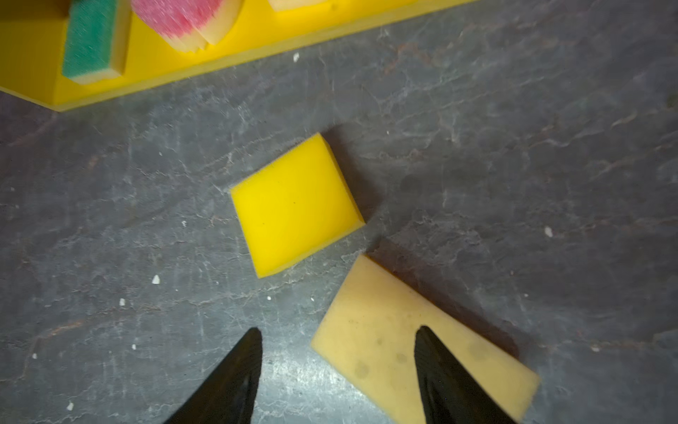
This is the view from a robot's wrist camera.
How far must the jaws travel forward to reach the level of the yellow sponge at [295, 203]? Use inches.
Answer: 3.7
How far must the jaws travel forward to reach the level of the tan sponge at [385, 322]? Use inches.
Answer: 1.6
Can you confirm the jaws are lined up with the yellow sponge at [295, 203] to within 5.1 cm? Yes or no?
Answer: yes
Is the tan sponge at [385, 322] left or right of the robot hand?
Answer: right
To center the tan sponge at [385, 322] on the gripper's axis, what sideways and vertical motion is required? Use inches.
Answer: right: 1.3 / down: 1.7
